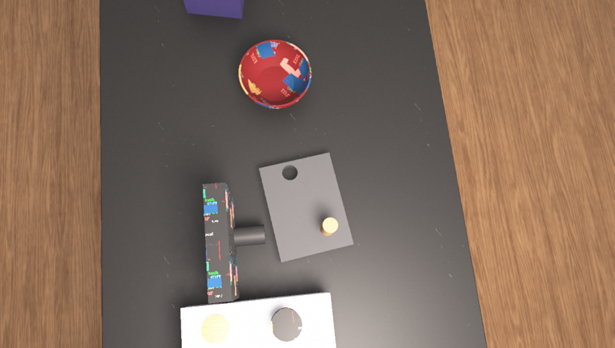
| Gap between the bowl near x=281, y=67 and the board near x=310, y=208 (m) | 0.080 |
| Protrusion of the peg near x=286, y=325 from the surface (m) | 0.029 |
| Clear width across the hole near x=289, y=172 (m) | 0.023 |
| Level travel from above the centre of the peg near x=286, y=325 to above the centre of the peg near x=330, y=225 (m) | 0.141 |
